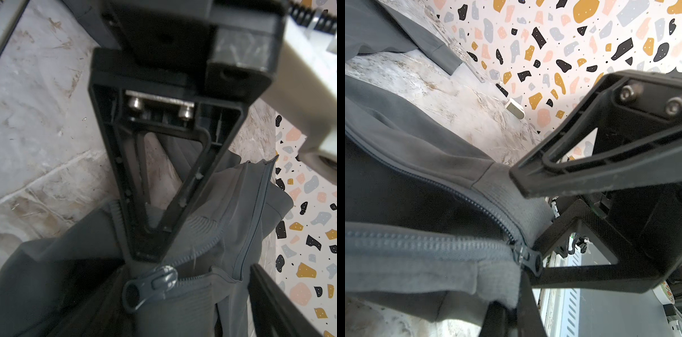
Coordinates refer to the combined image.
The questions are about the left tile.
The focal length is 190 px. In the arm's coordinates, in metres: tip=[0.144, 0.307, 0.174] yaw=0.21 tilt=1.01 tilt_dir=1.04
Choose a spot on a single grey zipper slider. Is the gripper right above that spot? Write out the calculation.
Single grey zipper slider: at (149, 287)
Where the gripper would land: (183, 273)
Gap right in the picture: about -0.017 m
Gap up in the picture: about -0.004 m
Picture right, in the arm's axes = (cos(yaw), sin(yaw)) = (cos(0.21), sin(0.21)) = (0.978, 0.208)
Picture up, in the arm's axes = (-sin(yaw), cos(yaw)) = (-0.208, 0.978)
Move = gap right * picture right + gap up * picture up = -0.017 * (0.978, 0.208) + (-0.004) * (-0.208, 0.978) = (-0.016, -0.007) m
New position = tip + move = (0.144, 0.307) + (-0.016, -0.007) = (0.128, 0.300) m
Length of the move = sqrt((-0.016)^2 + (-0.007)^2) = 0.017 m
Lined up (within 0.02 m)? 0.017 < 0.02, so yes
